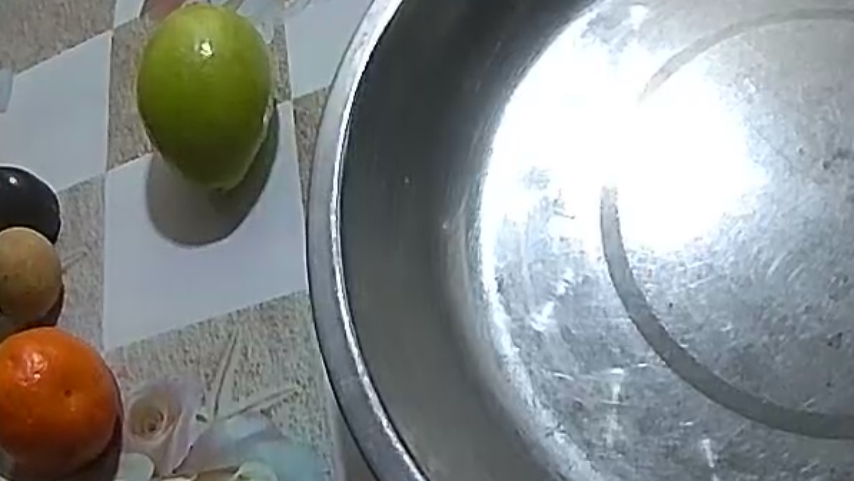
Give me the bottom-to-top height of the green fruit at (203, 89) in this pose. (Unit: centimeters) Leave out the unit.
3.4
